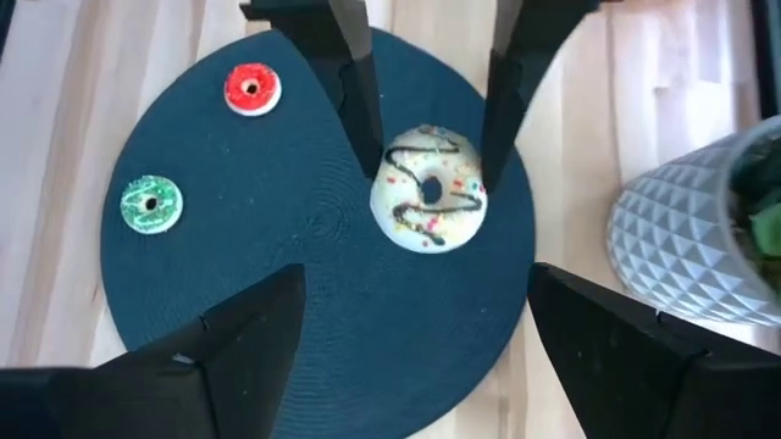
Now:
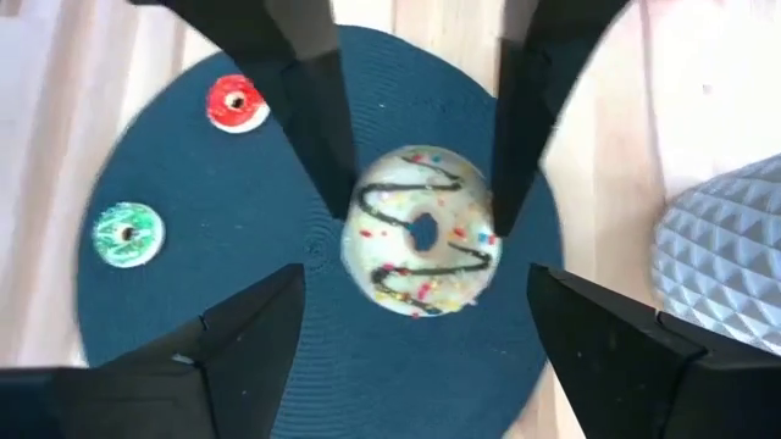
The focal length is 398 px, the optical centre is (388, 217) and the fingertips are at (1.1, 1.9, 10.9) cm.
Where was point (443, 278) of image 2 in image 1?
[447, 215]
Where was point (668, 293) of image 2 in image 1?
[630, 266]
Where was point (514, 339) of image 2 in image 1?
[493, 297]
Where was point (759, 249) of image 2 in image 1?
[709, 226]
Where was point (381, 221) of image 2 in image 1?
[402, 172]
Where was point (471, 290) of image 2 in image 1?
[467, 227]
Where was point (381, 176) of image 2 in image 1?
[403, 142]
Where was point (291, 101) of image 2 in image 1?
[344, 90]
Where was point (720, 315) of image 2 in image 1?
[684, 285]
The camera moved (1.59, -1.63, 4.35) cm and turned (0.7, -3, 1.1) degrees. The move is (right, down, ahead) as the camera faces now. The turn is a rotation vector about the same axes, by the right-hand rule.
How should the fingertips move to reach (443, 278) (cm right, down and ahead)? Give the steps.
Match in image 1: (447, 215)
Lens distortion: small
With the camera's turn undone = (447, 215) rotated by (-0.7, 3, -1.1) degrees = (468, 219)
Parallax in y = 219 - 278 = -59 px
Pixels from centre = 219 - 217 = 2 px
Depth = (focal length * move down - pixels from centre * move ahead) / parallax = (398 * (-1.63) - 2 * 4.35) / (-59) = (-648.74 - 8.7) / (-59) = -657.44 / (-59) = 11.1 cm
Right of the camera = (x - centre x) * depth / focal length = (443 - 388) * 11.1 / 398 = 1.5 cm
Down from the camera = (y - centre y) * depth / focal length = (278 - 217) * 11.1 / 398 = 1.7 cm
From the fingertips = (right, down, depth) - fingertips = (1.5, 1.7, 11.1) - (1.1, 1.9, 10.9) = (0.4, -0.2, 0.2) cm
Would closing now pinch that exact spot? yes
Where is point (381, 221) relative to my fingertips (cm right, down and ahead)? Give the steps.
Match in image 1: (402, 172)
Lens distortion: small
With the camera's turn undone = (402, 172) rotated by (-0.7, 3, -1.1) degrees = (422, 176)
Parallax in y = 176 - 221 = -45 px
Pixels from centre = 176 - 217 = -41 px
Depth = (focal length * move down - pixels from centre * move ahead) / parallax = (398 * (-1.63) - (-41) * 4.35) / (-45) = (-648.74 - (-178.35)) / (-45) = -470.39 / (-45) = 10.5 cm
Right of the camera = (x - centre x) * depth / focal length = (381 - 388) * 10.5 / 398 = -0.2 cm
Down from the camera = (y - centre y) * depth / focal length = (221 - 217) * 10.5 / 398 = 0.1 cm
From the fingertips = (right, down, depth) - fingertips = (-0.2, 0.1, 10.5) - (1.1, 1.9, 10.9) = (-1.3, -1.8, -0.4) cm
Would closing now pinch that exact spot? maybe
